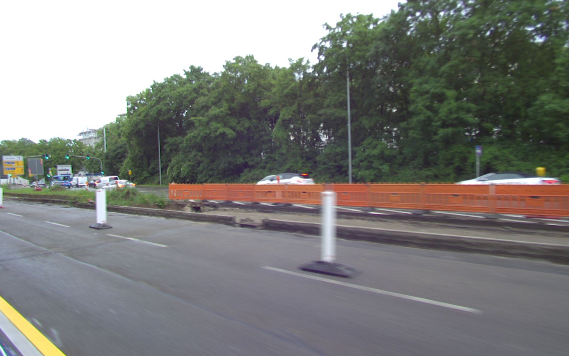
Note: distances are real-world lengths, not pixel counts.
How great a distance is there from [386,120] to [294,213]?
18.6m

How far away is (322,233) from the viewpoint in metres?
9.66

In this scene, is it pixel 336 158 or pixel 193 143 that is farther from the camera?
pixel 193 143

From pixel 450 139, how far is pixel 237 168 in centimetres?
2763

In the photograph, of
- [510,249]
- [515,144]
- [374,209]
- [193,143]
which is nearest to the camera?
[510,249]

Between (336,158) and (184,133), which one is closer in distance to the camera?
(336,158)

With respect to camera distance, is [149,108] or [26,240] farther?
[149,108]

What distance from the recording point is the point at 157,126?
55.0 meters

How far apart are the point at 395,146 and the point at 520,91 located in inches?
360

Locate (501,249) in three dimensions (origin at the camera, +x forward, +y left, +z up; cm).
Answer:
(703, -434, -139)

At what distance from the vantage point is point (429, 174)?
24569 millimetres

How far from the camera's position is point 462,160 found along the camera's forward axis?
988 inches

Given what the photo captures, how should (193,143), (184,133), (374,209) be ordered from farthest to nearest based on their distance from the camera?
(184,133) > (193,143) > (374,209)

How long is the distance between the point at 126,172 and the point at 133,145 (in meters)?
8.03

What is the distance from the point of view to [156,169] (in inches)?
2291

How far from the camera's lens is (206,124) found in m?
38.7

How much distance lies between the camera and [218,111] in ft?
129

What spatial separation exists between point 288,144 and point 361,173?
27.0 ft

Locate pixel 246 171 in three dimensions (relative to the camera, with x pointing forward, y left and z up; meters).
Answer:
(42.73, 4.82, 0.82)

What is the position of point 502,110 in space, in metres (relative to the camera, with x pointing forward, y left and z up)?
(25.43, -15.73, 4.75)

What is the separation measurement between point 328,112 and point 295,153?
20.7 ft

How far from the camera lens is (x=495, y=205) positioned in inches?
438

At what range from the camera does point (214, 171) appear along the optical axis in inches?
1727
